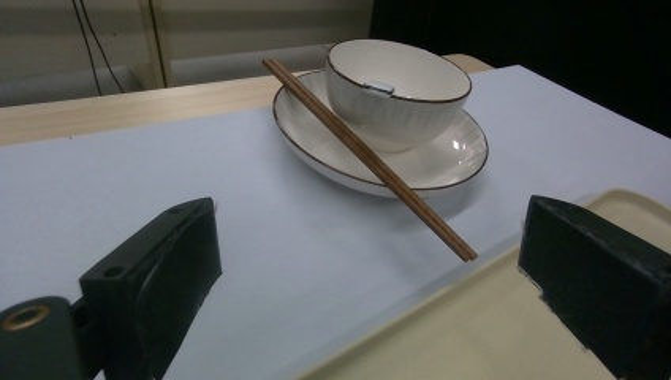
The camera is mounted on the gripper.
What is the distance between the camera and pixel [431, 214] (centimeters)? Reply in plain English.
Looking through the camera, pixel [431, 214] is about 20 centimeters away.
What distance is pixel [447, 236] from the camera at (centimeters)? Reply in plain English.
The estimated depth of pixel [447, 236] from the camera is 19 centimeters.
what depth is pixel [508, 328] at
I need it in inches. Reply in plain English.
The camera is separated from pixel [508, 328] by 7 inches.
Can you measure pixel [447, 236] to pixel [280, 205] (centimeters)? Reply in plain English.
Measured point to point, pixel [447, 236] and pixel [280, 205] are 11 centimeters apart.
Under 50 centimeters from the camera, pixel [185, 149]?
yep
